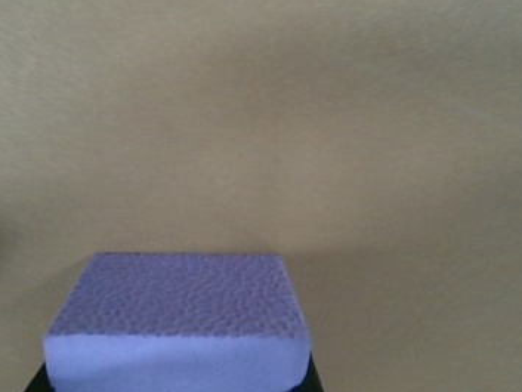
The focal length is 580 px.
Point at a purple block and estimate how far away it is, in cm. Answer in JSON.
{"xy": [176, 354], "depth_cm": 12.9}
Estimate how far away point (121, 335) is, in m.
0.13
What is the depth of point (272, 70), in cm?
17.3
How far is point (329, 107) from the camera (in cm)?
17.6
